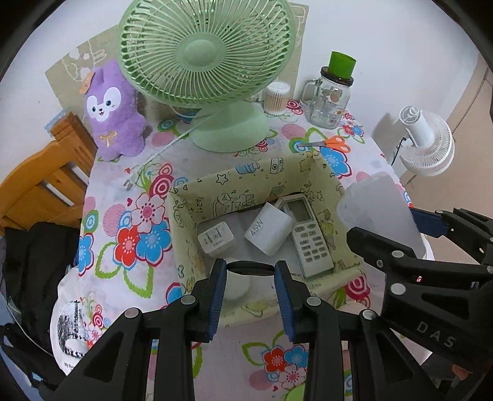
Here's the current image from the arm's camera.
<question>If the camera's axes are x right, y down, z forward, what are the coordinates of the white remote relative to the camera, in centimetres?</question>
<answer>8.2, 2.7, 24.9</answer>
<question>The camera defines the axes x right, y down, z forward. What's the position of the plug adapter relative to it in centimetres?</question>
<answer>-3.8, 2.8, 22.0</answer>
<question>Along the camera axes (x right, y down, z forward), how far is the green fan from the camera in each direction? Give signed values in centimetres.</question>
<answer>-4.1, -16.4, 15.1</answer>
